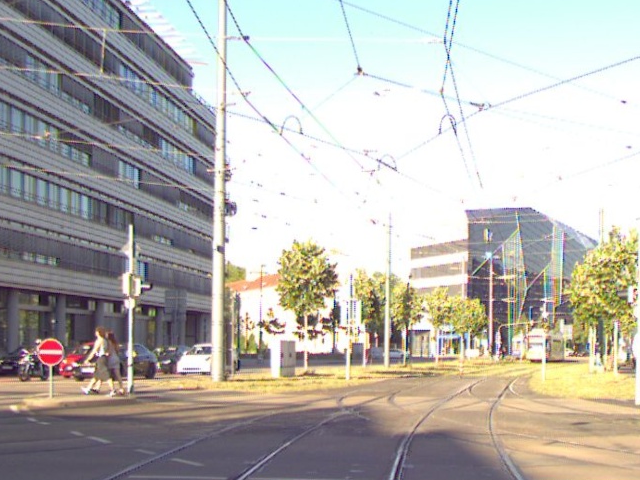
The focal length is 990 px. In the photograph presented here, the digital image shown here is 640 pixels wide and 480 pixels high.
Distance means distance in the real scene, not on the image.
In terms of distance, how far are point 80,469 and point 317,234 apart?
33.4 metres

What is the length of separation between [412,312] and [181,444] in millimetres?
52697

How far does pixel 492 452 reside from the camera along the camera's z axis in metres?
13.7

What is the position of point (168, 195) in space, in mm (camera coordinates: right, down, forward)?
(-11932, -3281, 79504)

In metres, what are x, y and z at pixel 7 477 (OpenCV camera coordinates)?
(-3.43, 2.51, 10.77)

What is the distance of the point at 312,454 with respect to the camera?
13.2 metres

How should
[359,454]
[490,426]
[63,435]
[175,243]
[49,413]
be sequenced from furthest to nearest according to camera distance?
[175,243], [49,413], [490,426], [63,435], [359,454]

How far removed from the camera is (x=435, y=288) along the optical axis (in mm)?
77732

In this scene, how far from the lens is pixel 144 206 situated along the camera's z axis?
7407cm

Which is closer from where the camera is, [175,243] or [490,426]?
[490,426]

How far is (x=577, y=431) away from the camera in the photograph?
662 inches

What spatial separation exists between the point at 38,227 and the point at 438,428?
4367 cm

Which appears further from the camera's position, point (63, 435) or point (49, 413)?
point (49, 413)

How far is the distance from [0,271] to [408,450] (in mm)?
42551

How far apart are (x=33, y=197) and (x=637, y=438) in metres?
46.8

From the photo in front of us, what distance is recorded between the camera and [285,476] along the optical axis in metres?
11.0

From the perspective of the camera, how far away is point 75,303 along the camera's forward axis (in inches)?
2532

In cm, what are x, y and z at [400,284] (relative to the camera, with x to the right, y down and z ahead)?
(553, 298, 6733)

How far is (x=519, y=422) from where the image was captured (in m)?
18.8

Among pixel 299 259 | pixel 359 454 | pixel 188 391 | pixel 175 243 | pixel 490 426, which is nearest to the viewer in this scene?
pixel 359 454

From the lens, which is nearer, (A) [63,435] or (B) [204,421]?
(A) [63,435]

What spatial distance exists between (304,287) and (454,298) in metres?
34.9

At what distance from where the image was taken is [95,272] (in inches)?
2544
